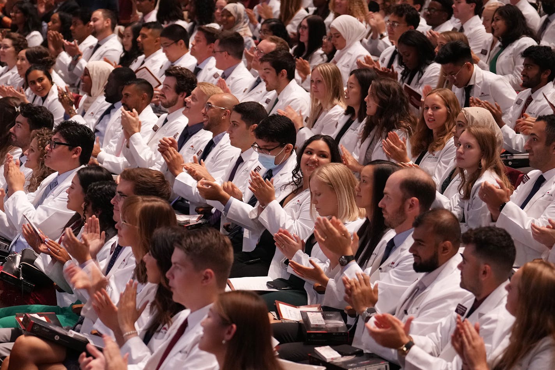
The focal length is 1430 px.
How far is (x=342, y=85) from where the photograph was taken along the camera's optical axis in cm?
1477

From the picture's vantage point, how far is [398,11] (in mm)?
17547

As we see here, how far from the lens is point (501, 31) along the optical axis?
52.9 feet

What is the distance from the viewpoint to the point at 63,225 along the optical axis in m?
11.1

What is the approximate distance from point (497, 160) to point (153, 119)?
5866 millimetres

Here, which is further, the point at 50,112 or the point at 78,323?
the point at 50,112

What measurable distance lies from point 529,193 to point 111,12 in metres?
13.3

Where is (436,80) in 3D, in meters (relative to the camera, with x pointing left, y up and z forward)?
(-1.68, 1.10, 15.02)

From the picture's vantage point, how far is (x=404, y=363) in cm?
666

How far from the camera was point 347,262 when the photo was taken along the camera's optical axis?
26.6ft

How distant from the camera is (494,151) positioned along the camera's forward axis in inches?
410

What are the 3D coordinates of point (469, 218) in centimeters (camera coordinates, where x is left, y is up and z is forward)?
(-141, -25, 1048)

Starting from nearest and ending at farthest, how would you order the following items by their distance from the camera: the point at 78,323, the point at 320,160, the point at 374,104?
the point at 78,323 < the point at 320,160 < the point at 374,104

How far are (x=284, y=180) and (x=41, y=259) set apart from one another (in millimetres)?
2407

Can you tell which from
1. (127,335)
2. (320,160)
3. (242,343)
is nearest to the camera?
(242,343)

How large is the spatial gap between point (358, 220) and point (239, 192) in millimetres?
2063

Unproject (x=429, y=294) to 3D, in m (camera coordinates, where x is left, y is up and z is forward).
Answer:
(-0.77, -0.56, 7.26)

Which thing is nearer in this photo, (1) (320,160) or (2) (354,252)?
(2) (354,252)

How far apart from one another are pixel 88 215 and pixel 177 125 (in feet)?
15.6

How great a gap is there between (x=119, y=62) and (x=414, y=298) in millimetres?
14659

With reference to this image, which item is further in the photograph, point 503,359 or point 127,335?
point 127,335

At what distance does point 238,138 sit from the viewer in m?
12.6

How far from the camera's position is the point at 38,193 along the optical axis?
12070mm
